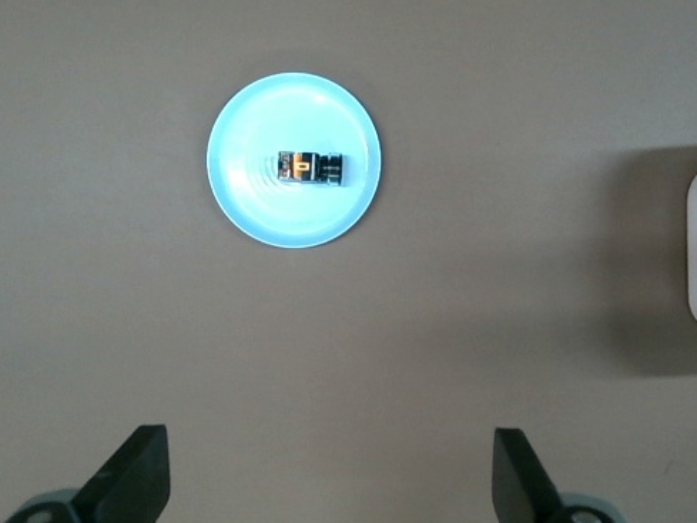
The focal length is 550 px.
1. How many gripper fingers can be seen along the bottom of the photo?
There are two gripper fingers.
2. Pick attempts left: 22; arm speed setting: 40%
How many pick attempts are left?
22 pick attempts
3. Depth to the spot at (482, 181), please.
It's 60.2 cm away.
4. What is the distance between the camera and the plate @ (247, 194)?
It's roughly 60.3 cm from the lens.
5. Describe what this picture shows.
A small dark toy-like object with an orange patch sits on a round blue dish on a plain grey-brown surface, with two black gripper fingers at the bottom and a pale object partly visible at the right edge.
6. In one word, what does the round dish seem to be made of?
Plastic
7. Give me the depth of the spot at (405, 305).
I'd say 61.6 cm.
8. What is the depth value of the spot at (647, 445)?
Its depth is about 62.3 cm.
